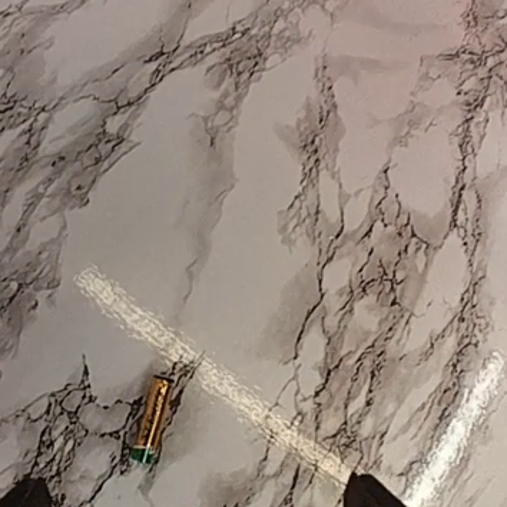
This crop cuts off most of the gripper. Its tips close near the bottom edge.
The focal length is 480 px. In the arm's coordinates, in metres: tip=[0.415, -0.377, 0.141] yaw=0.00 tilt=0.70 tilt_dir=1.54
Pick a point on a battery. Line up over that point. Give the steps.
Battery: at (146, 447)
Where the gripper would land: (192, 440)
Error right in the picture ≈ -0.022 m
Error up in the picture ≈ -0.003 m
Picture right, in the arm's axes = (cos(yaw), sin(yaw)) = (cos(0.00), sin(0.00)) = (1.000, 0.000)
Picture up, in the arm's axes = (-sin(yaw), cos(yaw)) = (0.000, 1.000)
Move = error right × picture right + error up × picture up = -0.022 × (1.000, 0.000) + (-0.003) × (0.000, 1.000) = (-0.022, -0.003) m
New position = tip + move = (0.415, -0.377) + (-0.022, -0.003) = (0.393, -0.380) m
Distance to move = √((-0.022)² + (-0.003)²) = 0.022 m
Lined up before the move (within 0.02 m)? 0.022 ≥ 0.02, so no
